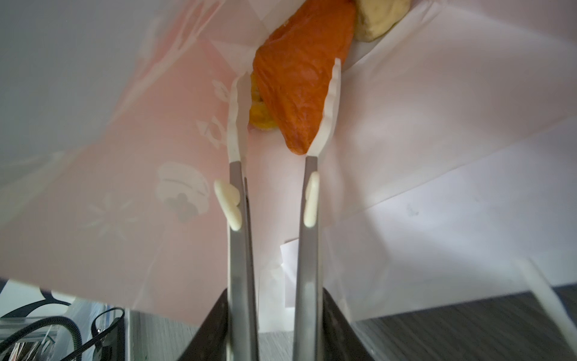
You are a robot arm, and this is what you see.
[request] Which is closer to the camera if you compare the point at (326, 106) and the point at (311, 310)?
[reply] The point at (311, 310).
[request] Which is closer to the camera if you compare the point at (250, 227) and the point at (408, 20)?
[reply] The point at (250, 227).
[request] Which is closer to the camera if you compare the point at (411, 40) and the point at (506, 320)?
[reply] The point at (506, 320).
[request] How far does the camera sit from the point at (50, 304)? A rough figure will do.
[reply] Close to 18 inches.
